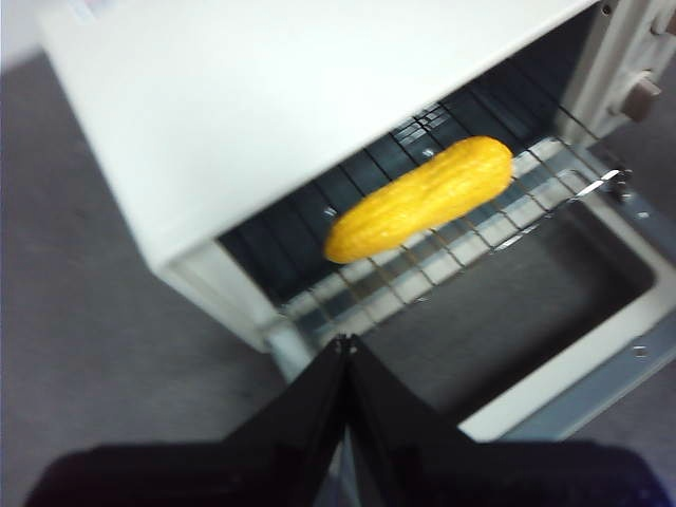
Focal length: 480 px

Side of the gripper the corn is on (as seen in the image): right
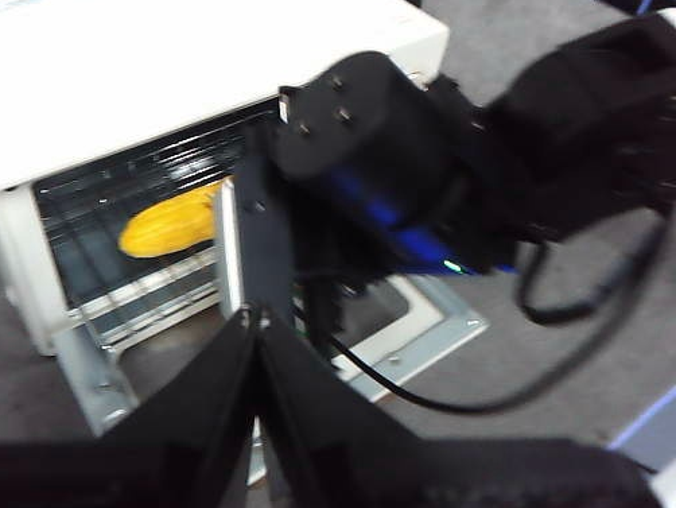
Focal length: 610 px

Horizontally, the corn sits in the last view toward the left.
